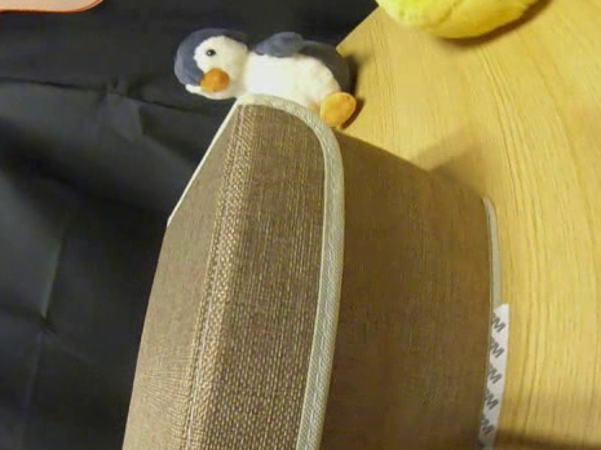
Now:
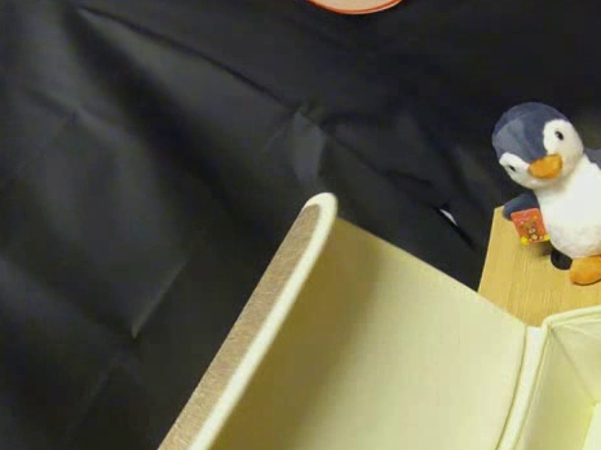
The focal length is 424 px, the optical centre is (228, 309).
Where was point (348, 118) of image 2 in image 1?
[148, 79]
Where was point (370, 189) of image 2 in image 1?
[191, 128]
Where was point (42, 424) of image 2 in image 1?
[10, 406]
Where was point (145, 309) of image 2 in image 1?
[46, 294]
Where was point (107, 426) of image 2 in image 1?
[56, 392]
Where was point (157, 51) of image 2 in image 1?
out of view
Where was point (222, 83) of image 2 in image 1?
[37, 95]
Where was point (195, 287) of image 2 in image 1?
[77, 264]
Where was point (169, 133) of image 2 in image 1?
[14, 152]
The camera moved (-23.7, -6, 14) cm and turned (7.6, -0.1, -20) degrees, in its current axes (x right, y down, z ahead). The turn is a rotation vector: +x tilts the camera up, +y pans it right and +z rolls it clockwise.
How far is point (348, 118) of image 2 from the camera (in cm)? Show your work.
Same point in image 1: (148, 79)
Lens distortion: too large to triangulate
Estimated depth: about 75.6 cm
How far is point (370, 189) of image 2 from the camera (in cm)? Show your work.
Same point in image 1: (191, 128)
Lens distortion: too large to triangulate
Estimated depth: about 81.6 cm
